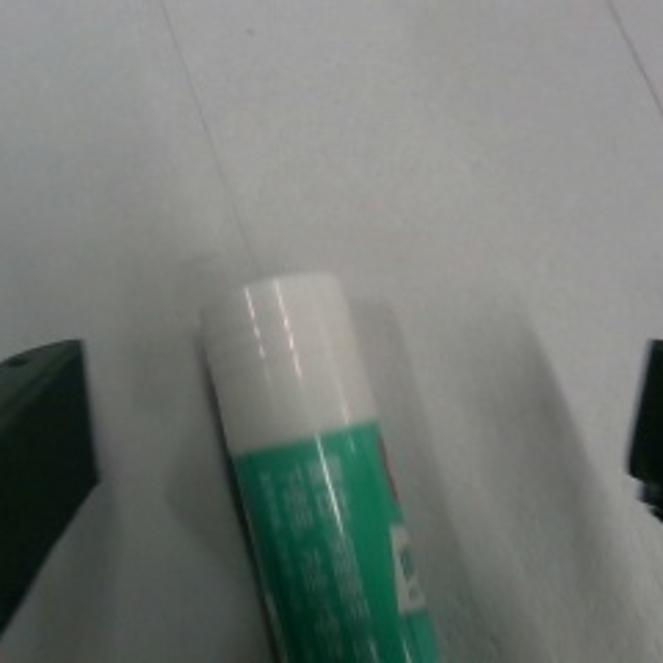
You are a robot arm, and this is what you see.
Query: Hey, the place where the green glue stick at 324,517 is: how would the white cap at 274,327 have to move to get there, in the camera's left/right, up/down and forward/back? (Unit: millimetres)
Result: 8 mm to the right, then 29 mm down, then 7 mm back
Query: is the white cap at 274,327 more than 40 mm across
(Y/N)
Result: N
